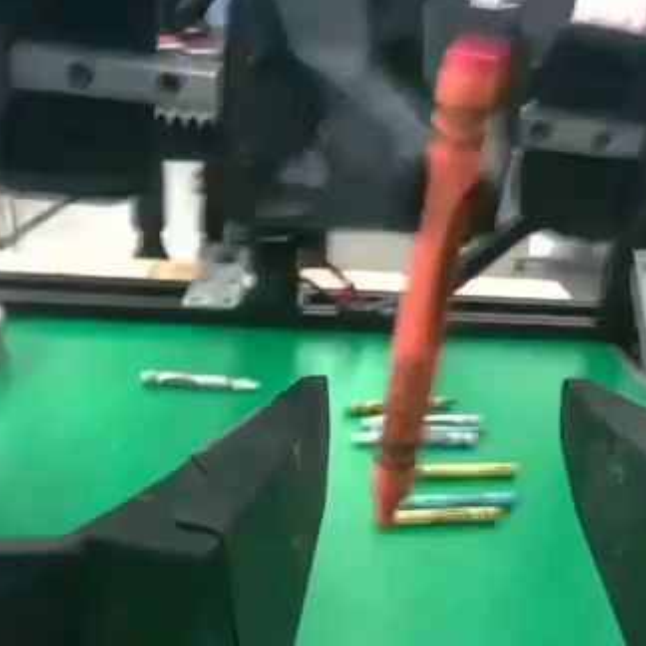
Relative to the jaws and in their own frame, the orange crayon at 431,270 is 3 mm to the left, 24 mm up and 0 mm back.
